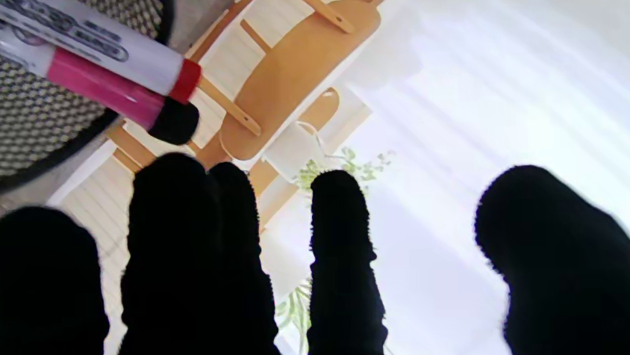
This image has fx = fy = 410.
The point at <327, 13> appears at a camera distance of 364 mm.
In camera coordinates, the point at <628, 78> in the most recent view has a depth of 332 mm.
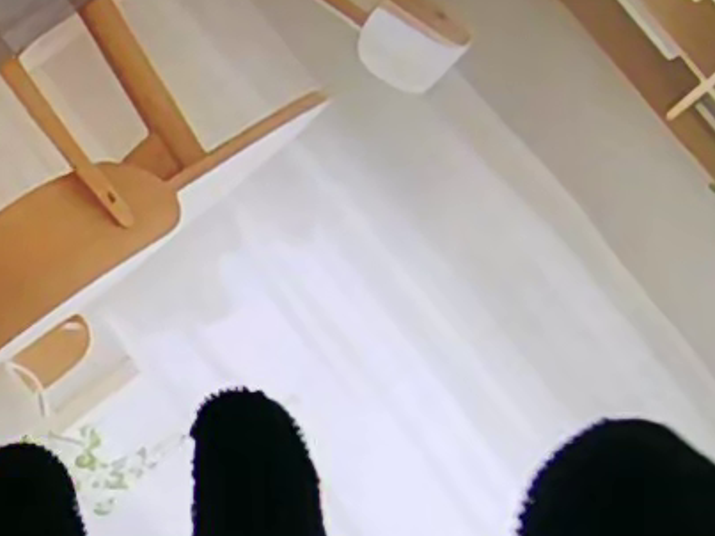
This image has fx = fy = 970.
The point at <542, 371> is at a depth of 503 mm.
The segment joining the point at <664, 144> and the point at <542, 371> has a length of 136 mm.
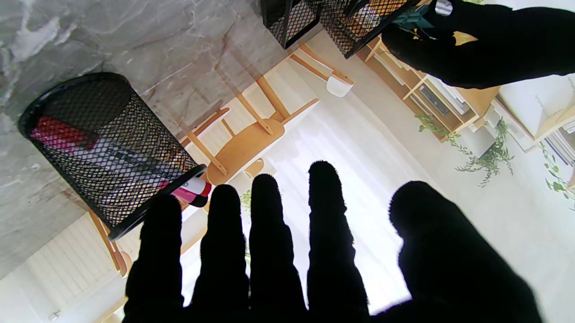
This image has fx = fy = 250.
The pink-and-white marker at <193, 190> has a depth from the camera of 227 mm.
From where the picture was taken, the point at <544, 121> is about 556 mm away.
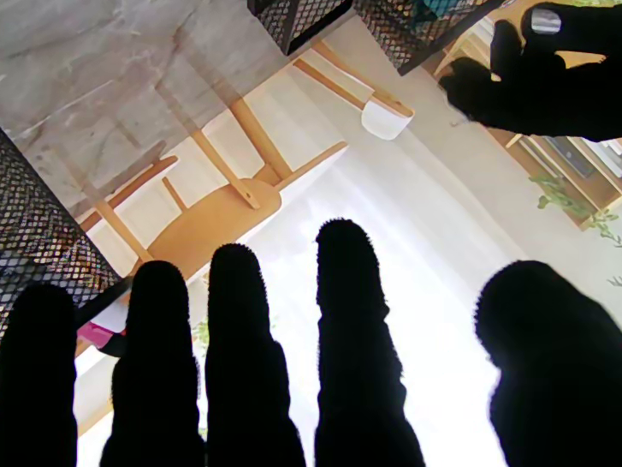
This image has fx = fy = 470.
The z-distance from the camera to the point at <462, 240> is 490 mm.
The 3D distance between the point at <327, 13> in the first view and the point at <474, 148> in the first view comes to 167 mm.
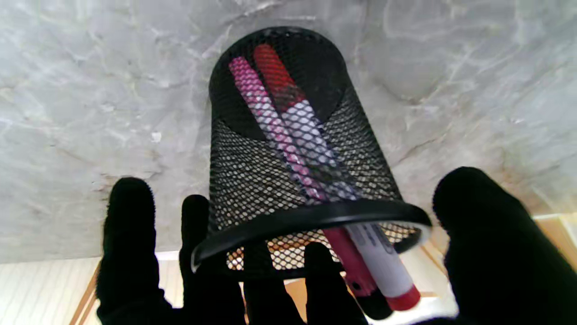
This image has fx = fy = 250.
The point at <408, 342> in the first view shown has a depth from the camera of 322 mm.
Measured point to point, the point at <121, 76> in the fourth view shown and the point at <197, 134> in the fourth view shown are 237 mm apart.
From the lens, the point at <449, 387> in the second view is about 488 mm away.
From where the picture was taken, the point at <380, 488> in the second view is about 465 mm away.
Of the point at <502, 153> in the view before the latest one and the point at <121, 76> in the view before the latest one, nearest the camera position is the point at <121, 76> in the view before the latest one.
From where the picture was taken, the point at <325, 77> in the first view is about 354 mm away.
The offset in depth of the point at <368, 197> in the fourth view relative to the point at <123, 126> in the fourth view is 169 mm.
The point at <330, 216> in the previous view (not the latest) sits 479 mm from the camera.
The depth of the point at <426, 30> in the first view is 352 mm.
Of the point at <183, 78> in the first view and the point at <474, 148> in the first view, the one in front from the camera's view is the point at <183, 78> in the first view.
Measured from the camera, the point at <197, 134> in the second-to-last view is 483 mm away.
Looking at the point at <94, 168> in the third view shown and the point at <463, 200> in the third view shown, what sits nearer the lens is the point at <94, 168> in the third view shown.
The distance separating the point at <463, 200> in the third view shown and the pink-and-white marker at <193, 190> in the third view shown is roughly 500 mm.
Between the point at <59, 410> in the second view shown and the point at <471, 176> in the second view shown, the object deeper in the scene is the point at <471, 176> in the second view shown.
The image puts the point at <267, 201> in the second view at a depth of 490 mm.
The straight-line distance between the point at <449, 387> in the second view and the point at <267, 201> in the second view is 125 mm.
